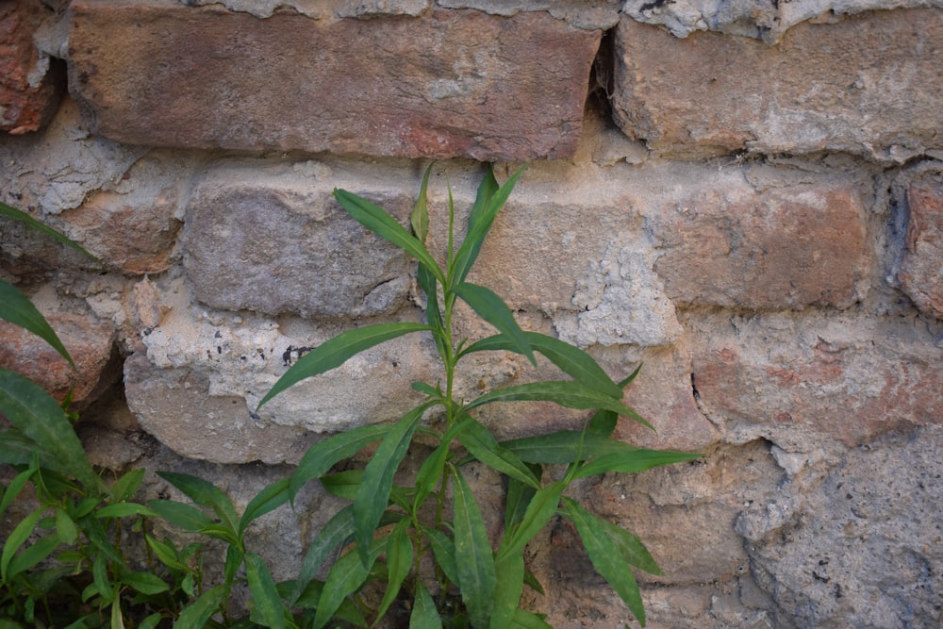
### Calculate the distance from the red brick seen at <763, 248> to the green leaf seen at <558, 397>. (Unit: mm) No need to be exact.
135 mm.

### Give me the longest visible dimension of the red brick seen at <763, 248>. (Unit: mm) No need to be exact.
107 mm.

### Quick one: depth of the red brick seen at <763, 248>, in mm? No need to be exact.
663 mm.

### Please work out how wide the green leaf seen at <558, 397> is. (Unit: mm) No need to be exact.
12 mm.

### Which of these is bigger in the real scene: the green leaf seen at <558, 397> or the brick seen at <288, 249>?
The brick.

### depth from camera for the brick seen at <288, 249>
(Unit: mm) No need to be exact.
668 mm.

